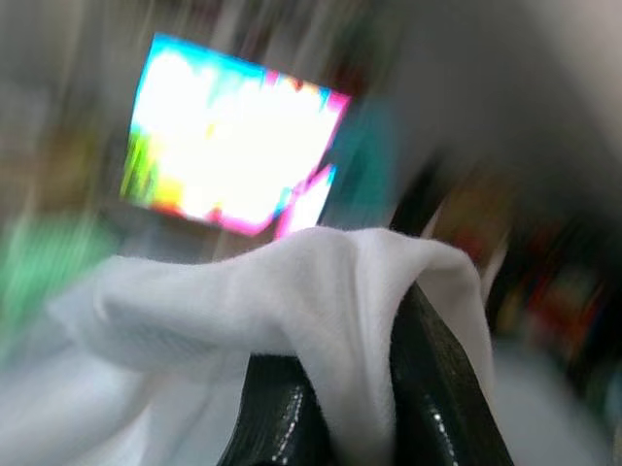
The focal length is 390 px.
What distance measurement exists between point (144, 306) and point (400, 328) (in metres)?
0.046

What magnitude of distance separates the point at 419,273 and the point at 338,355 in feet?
0.090

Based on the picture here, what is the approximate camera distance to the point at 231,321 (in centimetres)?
6.3

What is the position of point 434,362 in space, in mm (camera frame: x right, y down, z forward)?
(19, 20, 59)

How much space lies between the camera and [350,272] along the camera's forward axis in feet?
0.224

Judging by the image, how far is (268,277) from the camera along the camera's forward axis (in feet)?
0.216

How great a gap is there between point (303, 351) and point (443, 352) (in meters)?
0.022

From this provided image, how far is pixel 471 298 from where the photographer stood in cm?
10.1

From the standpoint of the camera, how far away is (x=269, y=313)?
0.200 feet

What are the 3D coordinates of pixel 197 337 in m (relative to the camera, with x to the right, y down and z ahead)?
(-0.020, 0.019, 0.069)

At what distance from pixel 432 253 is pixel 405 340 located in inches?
1.06

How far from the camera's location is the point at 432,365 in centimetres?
5.8

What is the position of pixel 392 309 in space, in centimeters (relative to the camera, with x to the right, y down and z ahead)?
(1.3, 1.3, 6.3)

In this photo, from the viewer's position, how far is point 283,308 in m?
0.061

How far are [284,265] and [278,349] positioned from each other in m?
0.014

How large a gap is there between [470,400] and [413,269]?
2.4cm

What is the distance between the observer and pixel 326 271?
66mm

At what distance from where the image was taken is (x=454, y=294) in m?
0.097
